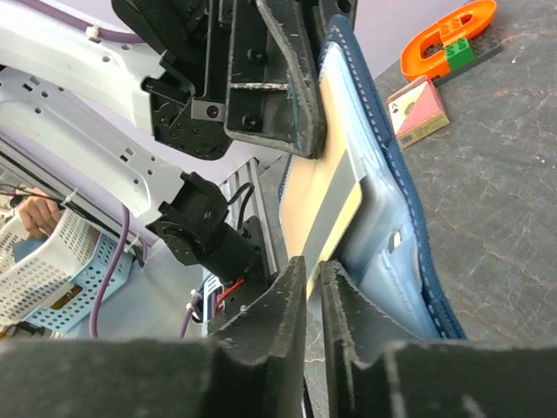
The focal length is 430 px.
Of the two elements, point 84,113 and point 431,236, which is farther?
point 84,113

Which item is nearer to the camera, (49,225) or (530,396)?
(530,396)

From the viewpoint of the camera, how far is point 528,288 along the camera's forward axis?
0.295 m

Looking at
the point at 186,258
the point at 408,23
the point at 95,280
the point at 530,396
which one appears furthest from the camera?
the point at 95,280

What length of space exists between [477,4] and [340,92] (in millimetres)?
564

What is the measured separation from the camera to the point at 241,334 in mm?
81

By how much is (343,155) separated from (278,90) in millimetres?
68

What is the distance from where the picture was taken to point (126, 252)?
0.874m

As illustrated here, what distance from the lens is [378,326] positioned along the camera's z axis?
83mm

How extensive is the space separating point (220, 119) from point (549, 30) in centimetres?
46.2

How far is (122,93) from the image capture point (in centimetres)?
33.6

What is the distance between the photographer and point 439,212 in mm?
406

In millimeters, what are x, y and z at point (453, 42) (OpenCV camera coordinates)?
(232, -221, 544)

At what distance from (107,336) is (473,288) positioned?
0.636 metres

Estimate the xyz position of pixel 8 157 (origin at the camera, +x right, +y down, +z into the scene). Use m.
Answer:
(-0.450, -0.086, 0.753)

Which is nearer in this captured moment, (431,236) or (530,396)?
(530,396)

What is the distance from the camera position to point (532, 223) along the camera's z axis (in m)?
0.327

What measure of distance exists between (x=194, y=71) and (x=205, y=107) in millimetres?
109

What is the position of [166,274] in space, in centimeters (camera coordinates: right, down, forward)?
(-19.2, 11.3, 75.4)

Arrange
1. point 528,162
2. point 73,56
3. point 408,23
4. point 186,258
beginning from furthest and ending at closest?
point 408,23, point 186,258, point 528,162, point 73,56

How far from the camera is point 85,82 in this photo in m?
0.348

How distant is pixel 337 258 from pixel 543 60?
45.1 centimetres

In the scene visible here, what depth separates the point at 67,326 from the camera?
873 millimetres
